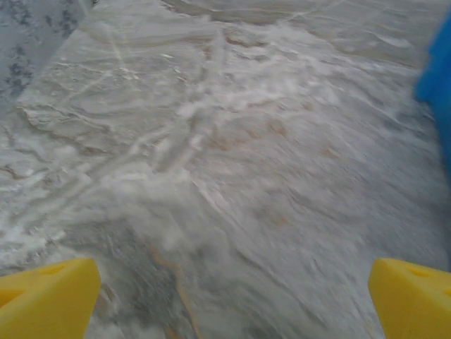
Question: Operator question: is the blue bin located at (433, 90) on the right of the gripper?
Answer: yes

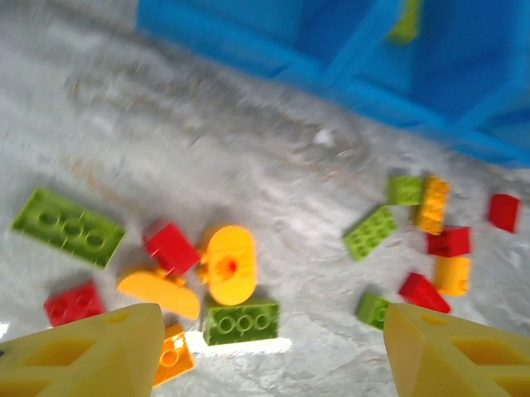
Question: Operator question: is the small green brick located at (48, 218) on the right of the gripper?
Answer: no

